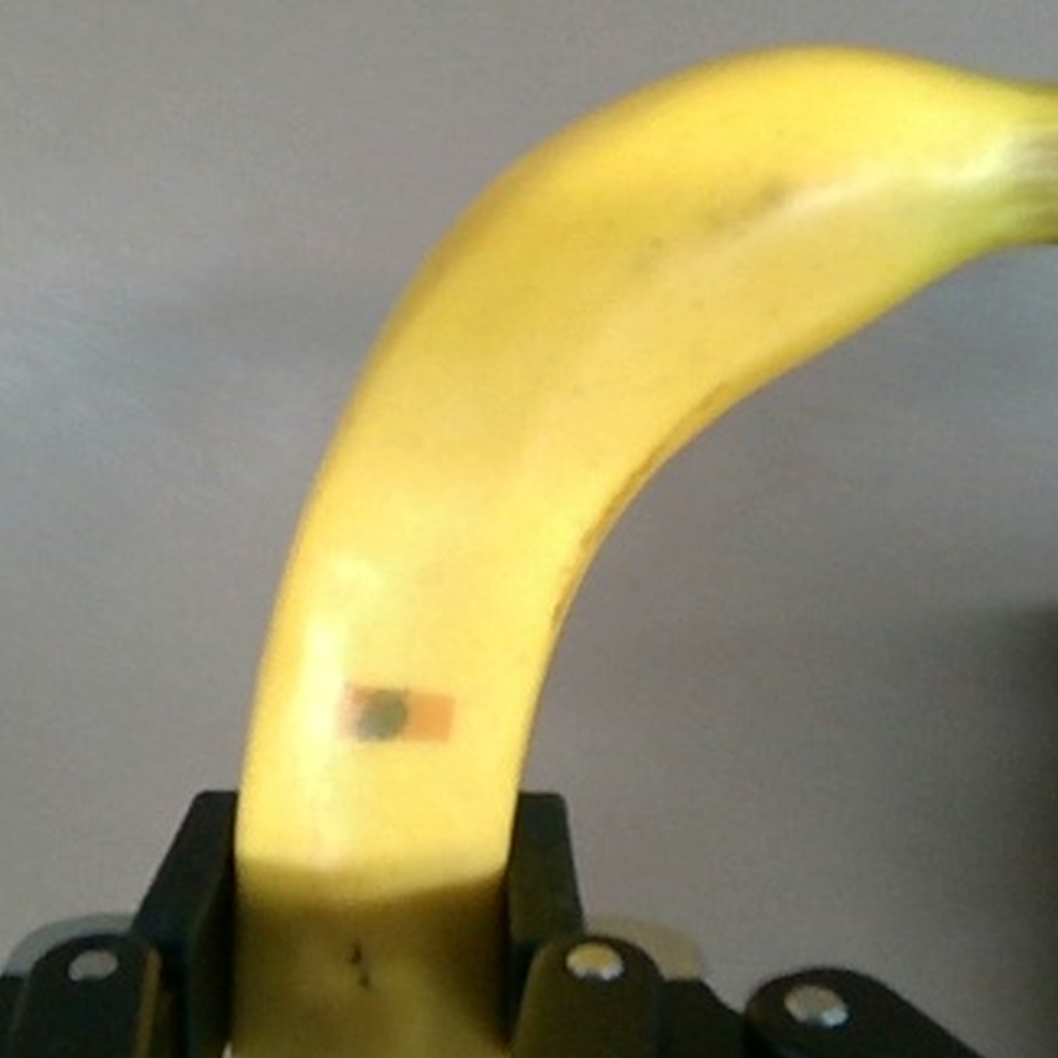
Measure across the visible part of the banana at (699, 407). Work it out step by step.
Real size: about 12.9 cm
Endpoints: (234, 989), (966, 74)
Size in the image = sqrt((966 - 234)^2 + (989 - 74)^2) = 1172 px
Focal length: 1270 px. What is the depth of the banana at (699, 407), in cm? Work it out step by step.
Depth = focal length * real size / size in the image = 1270 * 12.9 / 1172 = 14.0 cm
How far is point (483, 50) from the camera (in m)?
0.330
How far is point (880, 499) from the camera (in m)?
0.333
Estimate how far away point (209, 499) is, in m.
0.338
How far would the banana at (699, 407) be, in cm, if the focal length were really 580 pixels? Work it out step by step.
Depth = focal length * real size / size in the image = 580 * 12.9 / 1172 = 6.4 cm
